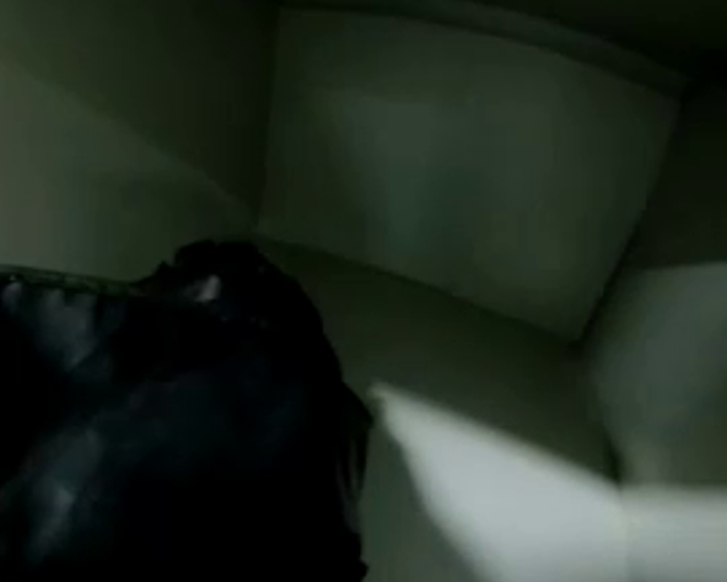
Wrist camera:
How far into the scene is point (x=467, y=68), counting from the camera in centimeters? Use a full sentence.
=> The camera's distance to point (x=467, y=68) comes out to 25 cm.
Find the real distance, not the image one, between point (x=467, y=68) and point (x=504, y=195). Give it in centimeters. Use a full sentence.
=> The actual distance between point (x=467, y=68) and point (x=504, y=195) is close to 8 cm.
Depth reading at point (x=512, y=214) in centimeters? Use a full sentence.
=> From where the picture was taken, point (x=512, y=214) is about 26 cm away.
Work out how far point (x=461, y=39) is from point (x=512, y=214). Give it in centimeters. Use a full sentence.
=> In the real scene, point (x=461, y=39) and point (x=512, y=214) are separated by 10 cm, point to point.
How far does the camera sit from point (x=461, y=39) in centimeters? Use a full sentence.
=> The photo places point (x=461, y=39) at a depth of 24 cm.
